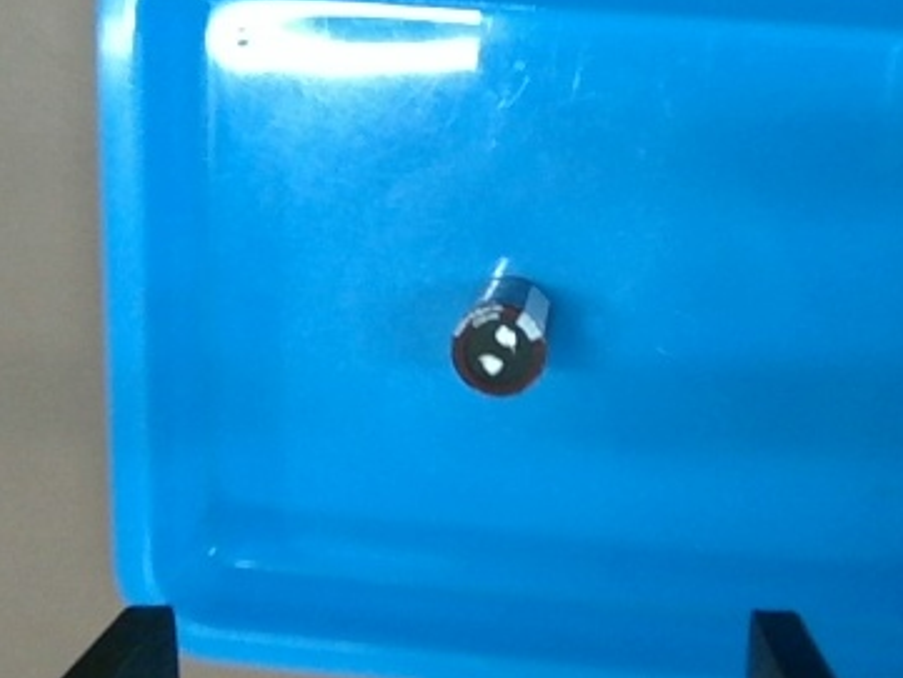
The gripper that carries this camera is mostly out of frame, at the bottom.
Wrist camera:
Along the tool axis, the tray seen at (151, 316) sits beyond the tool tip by 173 mm.
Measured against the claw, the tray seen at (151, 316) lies left.
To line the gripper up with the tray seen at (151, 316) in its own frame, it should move 118 mm left and 41 mm up.
